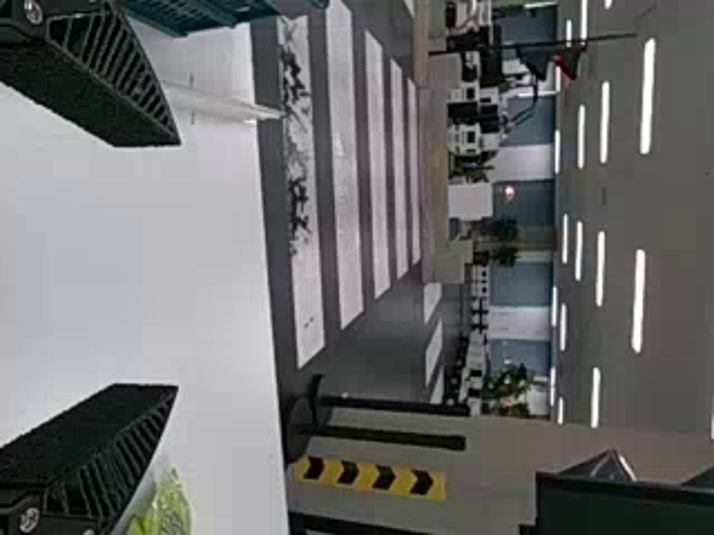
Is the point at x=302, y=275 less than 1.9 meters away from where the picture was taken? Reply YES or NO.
NO.

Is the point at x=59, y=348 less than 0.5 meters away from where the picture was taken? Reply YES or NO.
YES.

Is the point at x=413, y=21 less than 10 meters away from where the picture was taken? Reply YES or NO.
YES.

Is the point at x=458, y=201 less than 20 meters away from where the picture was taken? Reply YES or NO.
YES.

